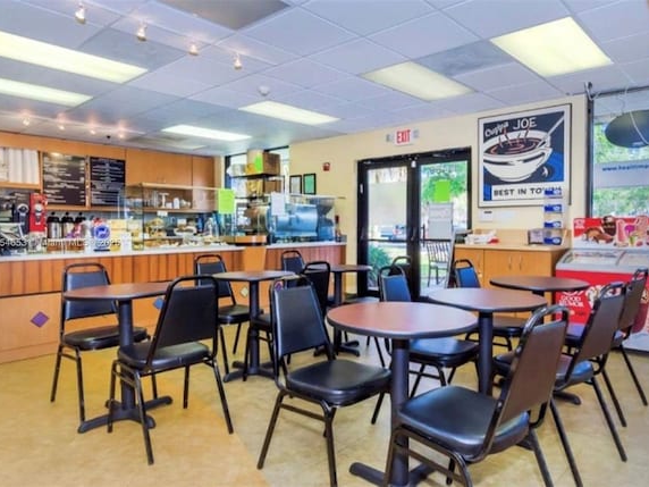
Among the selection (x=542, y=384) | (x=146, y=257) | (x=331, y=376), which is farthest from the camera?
(x=146, y=257)

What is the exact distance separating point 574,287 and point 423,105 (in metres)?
3.20

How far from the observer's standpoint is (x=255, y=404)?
316cm

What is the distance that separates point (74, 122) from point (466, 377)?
6.05m

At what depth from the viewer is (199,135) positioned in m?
7.47

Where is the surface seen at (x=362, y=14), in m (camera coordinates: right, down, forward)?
(0.27, -1.60, 3.23)

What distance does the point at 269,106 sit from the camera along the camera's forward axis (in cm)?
569

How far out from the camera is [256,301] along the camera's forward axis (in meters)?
3.86

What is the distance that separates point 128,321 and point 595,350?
267 centimetres

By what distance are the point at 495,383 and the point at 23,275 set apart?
4.16 meters

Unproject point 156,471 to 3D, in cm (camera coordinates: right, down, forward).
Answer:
(-83, 112, 231)

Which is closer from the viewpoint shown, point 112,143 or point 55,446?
point 55,446

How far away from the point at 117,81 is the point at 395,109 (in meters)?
3.15

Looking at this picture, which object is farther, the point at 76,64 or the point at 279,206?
the point at 279,206

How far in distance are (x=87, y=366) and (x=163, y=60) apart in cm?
273

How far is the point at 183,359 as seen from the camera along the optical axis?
8.62 feet

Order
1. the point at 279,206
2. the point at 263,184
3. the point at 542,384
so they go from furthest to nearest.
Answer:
the point at 263,184, the point at 279,206, the point at 542,384

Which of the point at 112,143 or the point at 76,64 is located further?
the point at 112,143

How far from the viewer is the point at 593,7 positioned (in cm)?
311

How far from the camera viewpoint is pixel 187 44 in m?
3.75

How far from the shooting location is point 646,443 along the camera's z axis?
99.6 inches

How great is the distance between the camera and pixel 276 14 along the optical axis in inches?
127

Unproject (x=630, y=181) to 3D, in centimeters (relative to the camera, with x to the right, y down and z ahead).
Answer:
(317, -65, 470)
